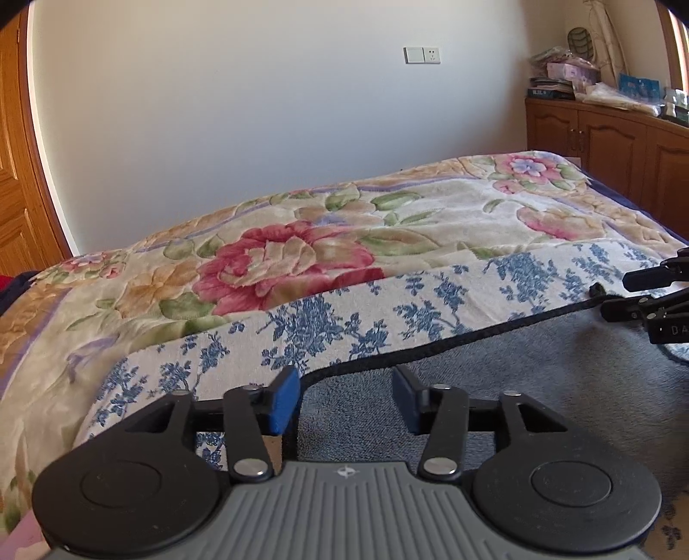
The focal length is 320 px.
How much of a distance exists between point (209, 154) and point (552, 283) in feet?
4.499

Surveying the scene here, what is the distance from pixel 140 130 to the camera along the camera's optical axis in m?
1.060

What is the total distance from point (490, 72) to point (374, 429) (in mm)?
1698

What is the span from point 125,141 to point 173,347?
137.5 centimetres

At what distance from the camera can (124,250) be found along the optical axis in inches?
23.92

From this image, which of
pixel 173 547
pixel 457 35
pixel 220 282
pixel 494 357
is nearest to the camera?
pixel 173 547

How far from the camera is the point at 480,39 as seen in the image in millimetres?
1071

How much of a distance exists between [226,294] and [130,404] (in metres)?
0.199

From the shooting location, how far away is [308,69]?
1089 mm

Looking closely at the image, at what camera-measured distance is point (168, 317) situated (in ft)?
1.202

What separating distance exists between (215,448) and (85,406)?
0.203m

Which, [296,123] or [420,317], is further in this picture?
[296,123]

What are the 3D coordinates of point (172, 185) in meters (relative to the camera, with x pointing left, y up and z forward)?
(0.792, 0.511, 1.234)

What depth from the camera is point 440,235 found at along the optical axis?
17.31 inches

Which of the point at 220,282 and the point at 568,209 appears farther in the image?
the point at 568,209

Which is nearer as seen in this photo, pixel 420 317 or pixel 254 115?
pixel 420 317

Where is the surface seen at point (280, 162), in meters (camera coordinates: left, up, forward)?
(0.293, 0.592, 1.289)

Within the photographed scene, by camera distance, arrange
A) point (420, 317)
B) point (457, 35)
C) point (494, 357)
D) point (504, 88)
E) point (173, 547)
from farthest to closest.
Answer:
point (504, 88) > point (457, 35) > point (420, 317) > point (494, 357) > point (173, 547)

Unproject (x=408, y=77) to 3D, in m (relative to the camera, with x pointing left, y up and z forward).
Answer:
(-0.275, 0.985, 1.165)

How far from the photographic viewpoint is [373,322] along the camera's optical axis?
0.893 ft

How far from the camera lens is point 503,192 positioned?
56.4 centimetres

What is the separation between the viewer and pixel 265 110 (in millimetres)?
1154

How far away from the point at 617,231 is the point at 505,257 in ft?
0.974
